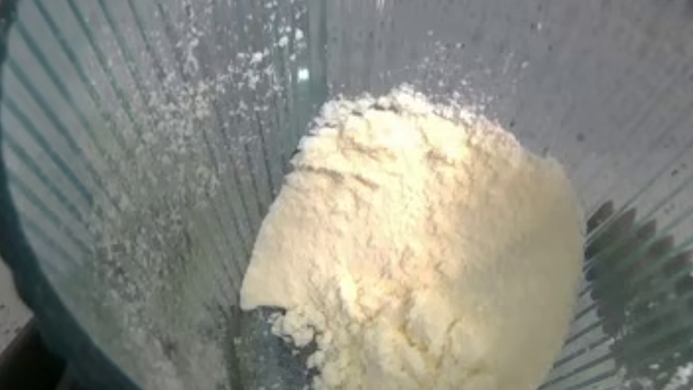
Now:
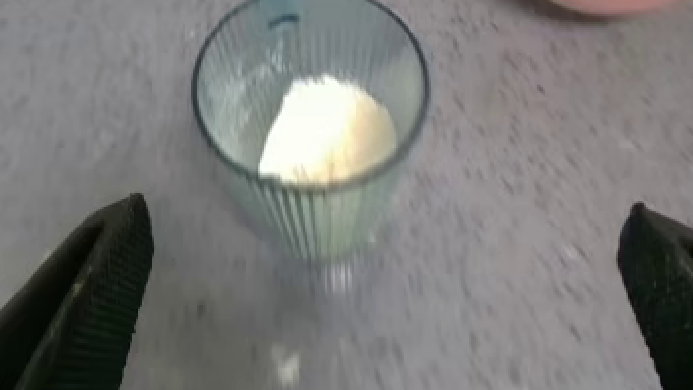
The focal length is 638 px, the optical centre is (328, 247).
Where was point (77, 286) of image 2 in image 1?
on the gripper
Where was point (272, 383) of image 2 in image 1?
out of view
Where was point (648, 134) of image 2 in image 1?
out of view
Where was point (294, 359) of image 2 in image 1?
out of view
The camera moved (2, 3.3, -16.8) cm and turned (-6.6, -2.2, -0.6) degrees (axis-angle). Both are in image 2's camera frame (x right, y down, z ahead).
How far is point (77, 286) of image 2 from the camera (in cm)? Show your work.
Match in image 1: it moves with the camera, so can't triangulate
Estimated depth ≈ 9.2 cm
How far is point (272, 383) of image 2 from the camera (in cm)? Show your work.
Match in image 1: out of view, so can't triangulate
Estimated depth ≈ 29.7 cm
